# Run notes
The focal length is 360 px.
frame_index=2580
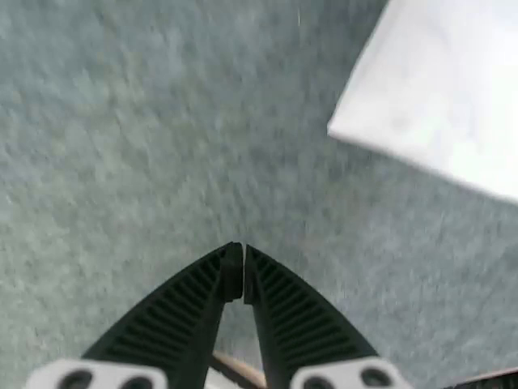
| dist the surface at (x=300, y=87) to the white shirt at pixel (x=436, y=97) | 7.6cm |
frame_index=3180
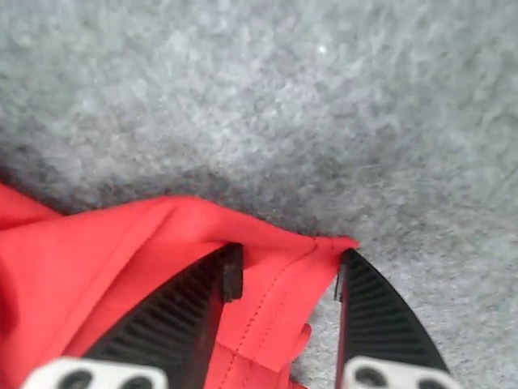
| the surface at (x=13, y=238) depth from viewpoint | 10.5cm |
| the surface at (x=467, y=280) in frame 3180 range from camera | 11.6cm |
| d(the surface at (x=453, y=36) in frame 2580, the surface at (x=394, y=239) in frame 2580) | 12.4cm |
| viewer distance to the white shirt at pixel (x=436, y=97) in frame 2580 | 20.4cm |
